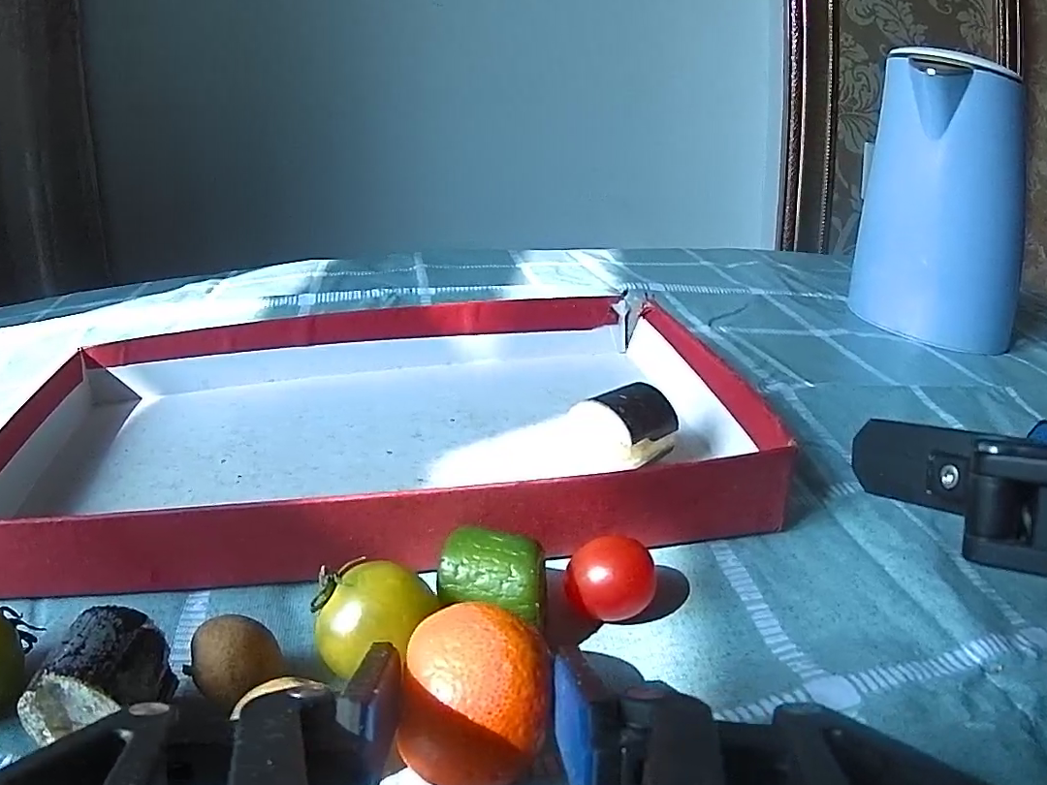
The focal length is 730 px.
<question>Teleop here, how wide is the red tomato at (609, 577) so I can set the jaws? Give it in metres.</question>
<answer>The true width of the red tomato at (609, 577) is 0.027 metres.</answer>
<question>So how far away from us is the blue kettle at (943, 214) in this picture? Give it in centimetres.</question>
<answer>The camera is separated from the blue kettle at (943, 214) by 42.6 centimetres.</answer>
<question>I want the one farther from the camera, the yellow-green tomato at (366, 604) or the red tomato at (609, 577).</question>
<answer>In this photo, of the yellow-green tomato at (366, 604) and the red tomato at (609, 577), the more distant one is the red tomato.</answer>
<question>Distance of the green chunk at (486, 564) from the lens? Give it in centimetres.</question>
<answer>The green chunk at (486, 564) has a depth from the camera of 19.7 centimetres.</answer>
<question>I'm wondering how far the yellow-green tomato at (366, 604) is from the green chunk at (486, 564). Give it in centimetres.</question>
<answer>The green chunk at (486, 564) and the yellow-green tomato at (366, 604) are 3.6 centimetres apart.</answer>
